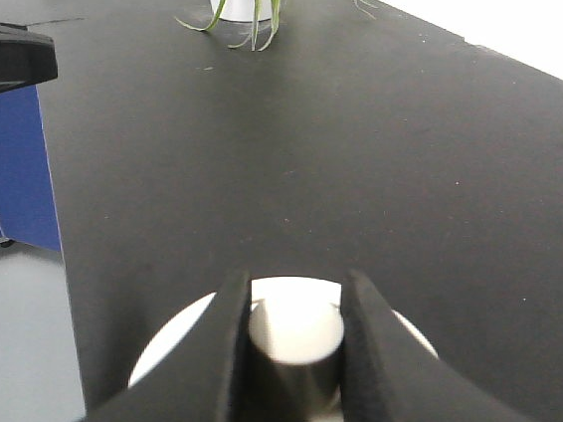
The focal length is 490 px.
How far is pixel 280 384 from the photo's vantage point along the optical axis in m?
0.103

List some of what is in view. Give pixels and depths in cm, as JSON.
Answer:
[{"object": "knob", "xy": [293, 347], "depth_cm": 10.3}]

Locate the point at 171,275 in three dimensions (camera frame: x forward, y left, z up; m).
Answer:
(0.445, 0.097, -0.057)

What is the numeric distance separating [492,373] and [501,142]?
36.6 centimetres

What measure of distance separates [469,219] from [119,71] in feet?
1.910

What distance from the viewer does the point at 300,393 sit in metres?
0.104

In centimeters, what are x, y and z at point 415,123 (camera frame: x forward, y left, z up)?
(67.1, -18.4, 12.0)

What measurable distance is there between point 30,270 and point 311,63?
1085 mm

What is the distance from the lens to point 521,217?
1.727 ft

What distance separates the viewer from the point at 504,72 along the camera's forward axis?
80.0 centimetres

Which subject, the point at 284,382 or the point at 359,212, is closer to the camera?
the point at 284,382

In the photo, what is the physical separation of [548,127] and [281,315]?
2.247ft

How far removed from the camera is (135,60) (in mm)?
830

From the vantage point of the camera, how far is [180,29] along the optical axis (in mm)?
953

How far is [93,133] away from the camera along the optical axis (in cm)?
63.5

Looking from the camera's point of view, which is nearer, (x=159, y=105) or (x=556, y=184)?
(x=556, y=184)

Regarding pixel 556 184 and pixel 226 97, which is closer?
pixel 556 184

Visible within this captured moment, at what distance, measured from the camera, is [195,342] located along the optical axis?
0.294ft
